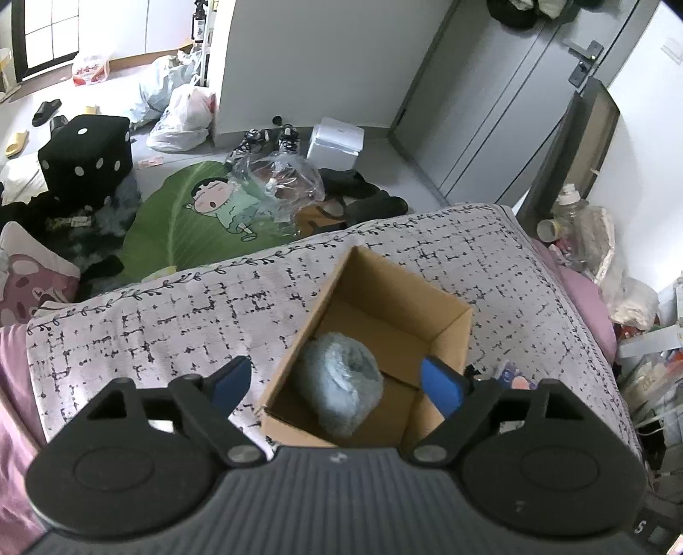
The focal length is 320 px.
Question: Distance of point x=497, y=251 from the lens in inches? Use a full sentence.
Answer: The distance between the camera and point x=497, y=251 comes out to 21.6 inches.

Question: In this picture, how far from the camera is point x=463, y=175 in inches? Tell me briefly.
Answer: Point x=463, y=175 lies at roughly 50.3 inches from the camera.

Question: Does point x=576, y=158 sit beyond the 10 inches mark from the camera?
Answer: Yes.

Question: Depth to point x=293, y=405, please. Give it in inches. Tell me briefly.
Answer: The depth of point x=293, y=405 is 11.4 inches.

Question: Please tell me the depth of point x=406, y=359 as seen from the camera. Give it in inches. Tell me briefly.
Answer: Along the camera's viewing axis, point x=406, y=359 is 14.8 inches out.

